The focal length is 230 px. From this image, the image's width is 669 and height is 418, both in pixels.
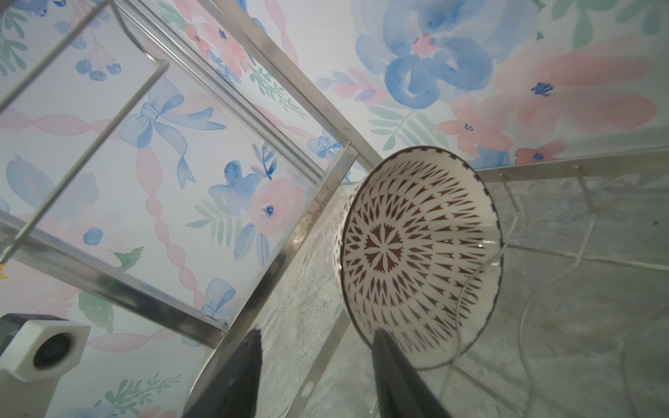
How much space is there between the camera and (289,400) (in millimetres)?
287

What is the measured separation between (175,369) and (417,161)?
61.2 centimetres

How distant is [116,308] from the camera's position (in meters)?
0.444

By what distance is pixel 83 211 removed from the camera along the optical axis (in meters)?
0.418

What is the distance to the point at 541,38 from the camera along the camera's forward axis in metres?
0.163

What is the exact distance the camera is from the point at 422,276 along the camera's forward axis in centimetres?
15.8

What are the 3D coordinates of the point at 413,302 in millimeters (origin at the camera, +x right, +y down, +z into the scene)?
(61, 57, 153)

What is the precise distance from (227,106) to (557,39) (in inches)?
20.31

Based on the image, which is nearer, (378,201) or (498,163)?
(378,201)

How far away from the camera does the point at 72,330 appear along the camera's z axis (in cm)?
16.7

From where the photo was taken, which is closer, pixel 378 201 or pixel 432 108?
pixel 378 201

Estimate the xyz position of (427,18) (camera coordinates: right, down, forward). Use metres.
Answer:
(0.091, -0.149, 0.196)

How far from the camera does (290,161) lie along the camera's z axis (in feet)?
1.893

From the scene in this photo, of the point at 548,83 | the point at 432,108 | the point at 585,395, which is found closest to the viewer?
the point at 585,395

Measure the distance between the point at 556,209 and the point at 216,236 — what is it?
53.7cm

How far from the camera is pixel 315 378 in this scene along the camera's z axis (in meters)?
0.273

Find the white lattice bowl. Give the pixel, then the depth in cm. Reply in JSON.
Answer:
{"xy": [416, 260], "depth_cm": 16.0}

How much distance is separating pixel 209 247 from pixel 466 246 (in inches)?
19.57
